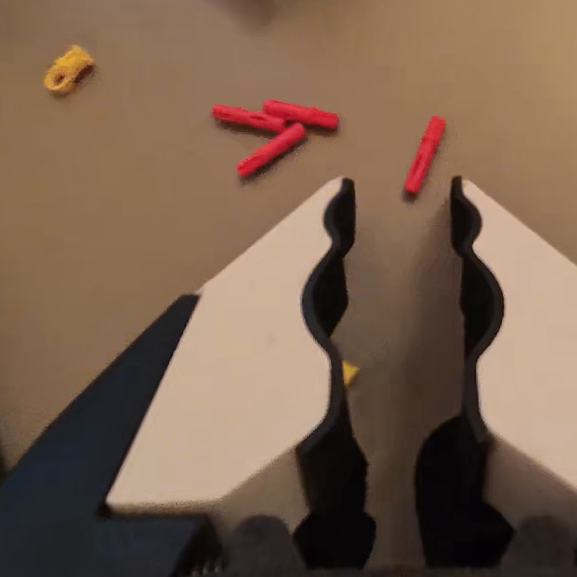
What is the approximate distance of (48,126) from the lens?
19.5cm

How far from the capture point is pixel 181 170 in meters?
0.179

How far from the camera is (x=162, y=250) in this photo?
0.179 m

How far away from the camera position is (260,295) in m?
0.098

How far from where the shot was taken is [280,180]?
168 millimetres

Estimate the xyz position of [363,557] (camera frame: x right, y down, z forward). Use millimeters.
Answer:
(22, 72, 153)

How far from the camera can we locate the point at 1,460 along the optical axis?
18.8cm

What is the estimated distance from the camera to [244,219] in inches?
6.74

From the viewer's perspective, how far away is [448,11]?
15.3 cm

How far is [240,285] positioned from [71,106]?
0.412 ft

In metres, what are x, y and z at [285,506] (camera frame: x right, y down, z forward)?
(0.001, 0.027, 0.074)

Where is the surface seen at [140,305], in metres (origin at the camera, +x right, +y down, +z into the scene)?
(-0.042, 0.004, 0.180)

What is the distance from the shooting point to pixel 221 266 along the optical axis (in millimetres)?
172
